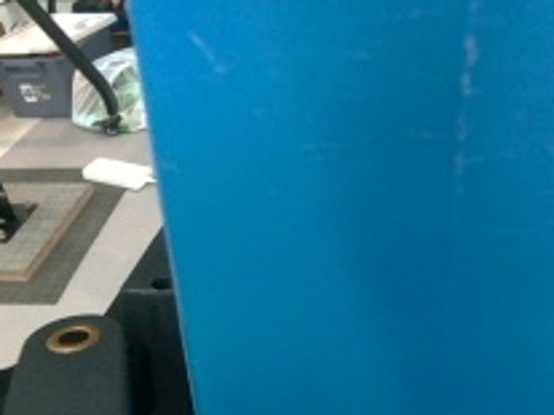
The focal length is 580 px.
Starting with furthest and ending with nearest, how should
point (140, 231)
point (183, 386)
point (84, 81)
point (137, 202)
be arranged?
point (84, 81) → point (137, 202) → point (140, 231) → point (183, 386)

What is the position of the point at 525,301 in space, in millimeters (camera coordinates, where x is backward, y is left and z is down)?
(-56, -25, 9)

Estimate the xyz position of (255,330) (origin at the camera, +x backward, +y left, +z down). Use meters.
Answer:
(-0.061, 0.002, 0.013)

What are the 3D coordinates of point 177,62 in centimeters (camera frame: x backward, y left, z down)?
(-4.7, 0.8, -1.2)

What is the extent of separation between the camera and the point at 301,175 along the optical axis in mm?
51

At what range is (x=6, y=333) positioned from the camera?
135.9cm

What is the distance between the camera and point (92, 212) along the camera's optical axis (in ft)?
5.668

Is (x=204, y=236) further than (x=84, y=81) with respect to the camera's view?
No

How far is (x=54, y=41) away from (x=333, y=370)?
209.3cm

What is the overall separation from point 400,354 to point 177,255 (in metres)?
0.025

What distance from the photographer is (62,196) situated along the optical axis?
1.789 m

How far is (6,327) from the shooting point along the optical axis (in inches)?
53.91

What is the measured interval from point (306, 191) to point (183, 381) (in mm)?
42

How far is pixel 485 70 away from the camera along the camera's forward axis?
0.044 metres

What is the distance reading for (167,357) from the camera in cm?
8.1

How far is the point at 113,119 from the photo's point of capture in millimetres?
2133

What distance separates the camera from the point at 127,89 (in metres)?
2.170

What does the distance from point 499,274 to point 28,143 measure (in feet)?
7.445

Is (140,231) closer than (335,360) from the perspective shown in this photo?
No

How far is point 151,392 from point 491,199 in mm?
55

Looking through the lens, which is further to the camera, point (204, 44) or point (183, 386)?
point (183, 386)

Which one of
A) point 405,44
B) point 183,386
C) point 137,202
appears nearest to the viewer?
point 405,44

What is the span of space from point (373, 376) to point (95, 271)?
151.9 cm
